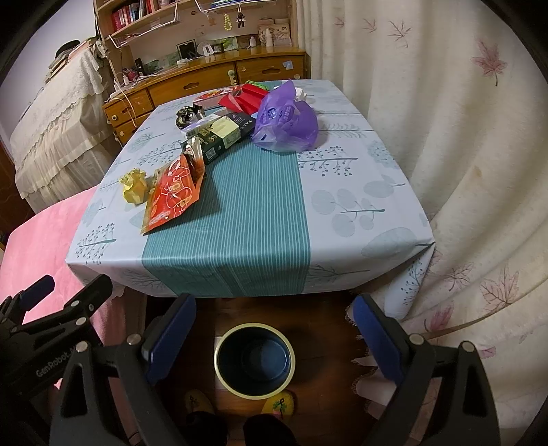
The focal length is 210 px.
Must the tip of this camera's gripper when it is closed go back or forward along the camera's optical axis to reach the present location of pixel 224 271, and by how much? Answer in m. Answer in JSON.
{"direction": "forward", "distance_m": 0.135}

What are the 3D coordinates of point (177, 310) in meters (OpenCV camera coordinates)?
(-0.047, 0.036, 0.089)

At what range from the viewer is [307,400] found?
62.4 cm

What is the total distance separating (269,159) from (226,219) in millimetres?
134

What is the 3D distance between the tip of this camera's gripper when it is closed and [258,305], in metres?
0.775

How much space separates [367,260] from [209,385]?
2.691ft

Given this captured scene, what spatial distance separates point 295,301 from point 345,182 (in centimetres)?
65.8

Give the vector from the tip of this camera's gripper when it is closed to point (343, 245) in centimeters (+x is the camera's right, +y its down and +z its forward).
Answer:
(8.1, -2.5, 11.6)

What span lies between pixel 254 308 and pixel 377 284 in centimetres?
54.4

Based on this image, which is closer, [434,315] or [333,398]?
[434,315]

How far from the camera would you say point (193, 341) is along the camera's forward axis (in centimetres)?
78.4

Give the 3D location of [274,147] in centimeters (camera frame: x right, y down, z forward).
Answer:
(-0.1, -14.7, 32.8)

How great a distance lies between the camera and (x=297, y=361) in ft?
2.350

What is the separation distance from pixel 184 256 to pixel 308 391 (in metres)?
0.739

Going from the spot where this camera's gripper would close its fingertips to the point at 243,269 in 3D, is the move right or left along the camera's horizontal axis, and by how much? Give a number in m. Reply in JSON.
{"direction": "left", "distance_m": 0.041}

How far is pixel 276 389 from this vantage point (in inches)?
18.71

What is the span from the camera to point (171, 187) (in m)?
0.278

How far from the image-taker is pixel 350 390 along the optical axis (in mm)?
623

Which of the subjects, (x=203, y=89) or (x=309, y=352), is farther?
(x=203, y=89)

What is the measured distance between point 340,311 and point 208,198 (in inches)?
28.78

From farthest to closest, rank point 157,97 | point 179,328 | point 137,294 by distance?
point 157,97, point 137,294, point 179,328

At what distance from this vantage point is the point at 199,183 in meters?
0.282

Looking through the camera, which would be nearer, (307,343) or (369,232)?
(369,232)

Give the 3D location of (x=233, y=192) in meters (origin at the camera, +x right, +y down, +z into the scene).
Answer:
(-0.061, -0.063, 0.302)

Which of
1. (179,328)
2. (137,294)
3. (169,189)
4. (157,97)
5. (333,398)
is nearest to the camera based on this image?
(179,328)

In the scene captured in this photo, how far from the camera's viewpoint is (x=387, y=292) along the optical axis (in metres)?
0.384

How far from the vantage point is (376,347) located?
0.251ft
